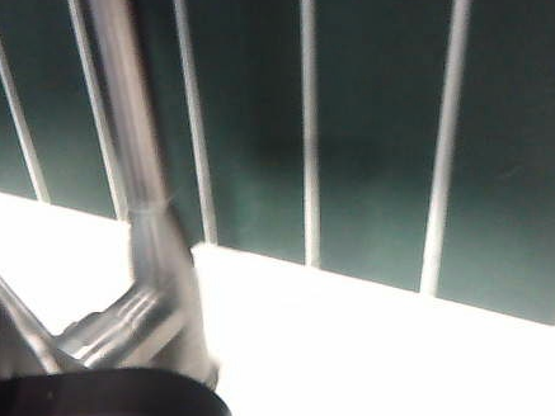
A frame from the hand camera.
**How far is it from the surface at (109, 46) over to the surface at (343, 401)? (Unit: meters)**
0.249

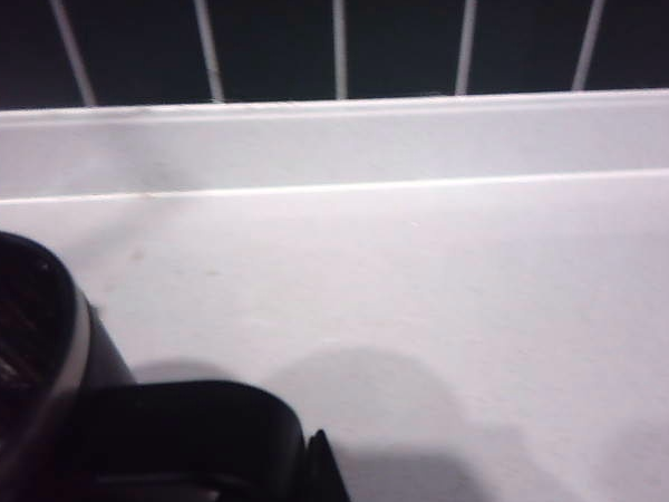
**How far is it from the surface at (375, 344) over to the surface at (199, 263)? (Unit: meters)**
0.113

